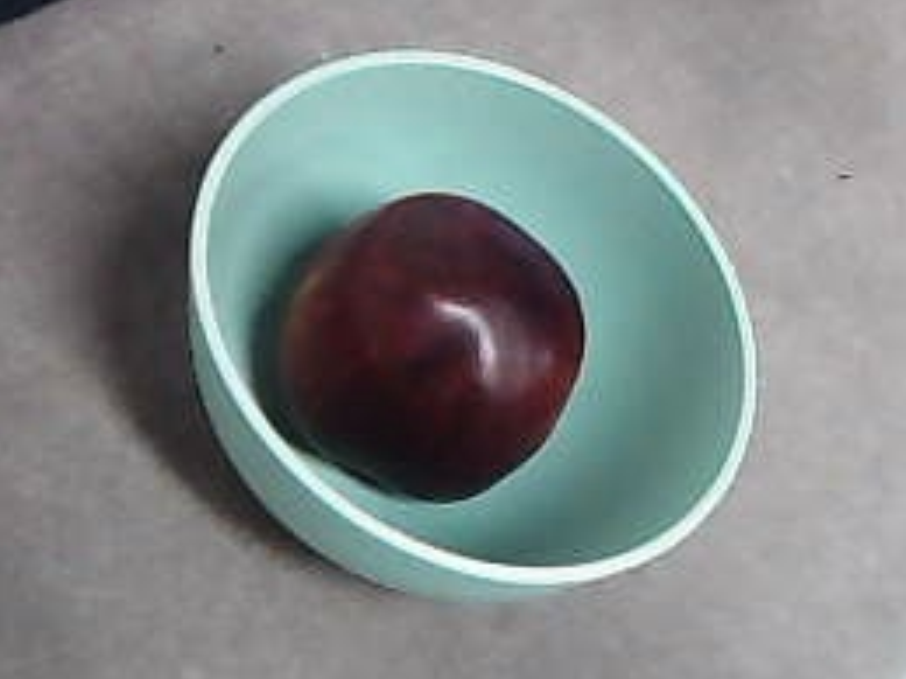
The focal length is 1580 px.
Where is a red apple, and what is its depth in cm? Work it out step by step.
Position in the image: (432, 330)
Opposite edges: (366, 474), (496, 214)
Size in pixels = √((496 - 366)² + (474 - 214)²) = 291 px
Actual size ≈ 5.9 cm
Distance from the camera = focal length × actual size / size in pixels = 1580 × 5.9 / 291 = 32.0 cm
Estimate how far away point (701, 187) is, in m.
0.432
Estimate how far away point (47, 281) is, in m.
0.338
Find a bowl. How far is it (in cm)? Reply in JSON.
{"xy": [372, 131], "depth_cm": 35.0}
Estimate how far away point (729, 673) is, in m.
0.372
